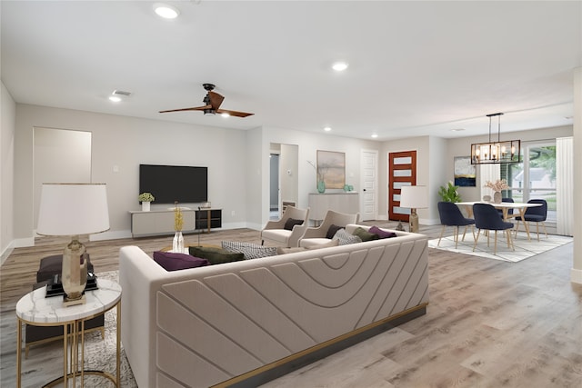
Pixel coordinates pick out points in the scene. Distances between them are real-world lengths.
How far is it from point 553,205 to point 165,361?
9.30 meters

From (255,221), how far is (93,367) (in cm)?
591

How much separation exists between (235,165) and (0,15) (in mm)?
5504

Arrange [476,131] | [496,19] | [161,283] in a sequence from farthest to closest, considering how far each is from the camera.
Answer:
[476,131] > [496,19] > [161,283]

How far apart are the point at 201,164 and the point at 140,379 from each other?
20.6 feet

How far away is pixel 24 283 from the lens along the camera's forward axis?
11.8 ft

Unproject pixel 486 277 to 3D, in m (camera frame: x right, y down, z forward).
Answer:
(2.47, 1.06, 4.00)

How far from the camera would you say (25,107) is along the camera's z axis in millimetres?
5633

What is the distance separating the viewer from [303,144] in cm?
839

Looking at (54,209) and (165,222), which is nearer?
(54,209)

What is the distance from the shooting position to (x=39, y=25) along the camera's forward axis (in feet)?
9.27

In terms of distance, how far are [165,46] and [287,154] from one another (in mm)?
5839

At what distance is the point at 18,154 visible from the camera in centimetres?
553

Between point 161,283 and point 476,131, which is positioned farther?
point 476,131

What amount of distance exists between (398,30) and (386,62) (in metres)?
0.75

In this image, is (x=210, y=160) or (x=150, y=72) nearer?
(x=150, y=72)

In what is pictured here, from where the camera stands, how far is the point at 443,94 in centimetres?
492

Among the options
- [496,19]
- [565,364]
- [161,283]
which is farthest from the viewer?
[496,19]

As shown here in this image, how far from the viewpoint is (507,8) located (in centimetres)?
251

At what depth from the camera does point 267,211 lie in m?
7.75

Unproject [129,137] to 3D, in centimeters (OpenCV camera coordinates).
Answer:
(-336, -118, 659)

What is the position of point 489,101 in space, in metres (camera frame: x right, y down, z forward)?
(3.28, -1.53, 5.22)

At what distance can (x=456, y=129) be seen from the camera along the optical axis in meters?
7.95
